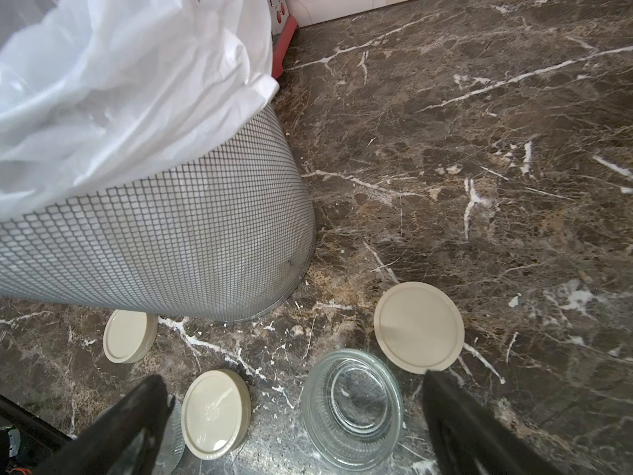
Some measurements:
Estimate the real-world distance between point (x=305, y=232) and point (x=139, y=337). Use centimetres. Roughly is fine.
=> about 27cm
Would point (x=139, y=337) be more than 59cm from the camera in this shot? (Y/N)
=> N
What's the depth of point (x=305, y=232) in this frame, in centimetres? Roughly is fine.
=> about 30cm
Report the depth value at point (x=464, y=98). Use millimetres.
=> about 360mm
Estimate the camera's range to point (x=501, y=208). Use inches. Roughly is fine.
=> about 12in
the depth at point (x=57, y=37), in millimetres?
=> about 64mm
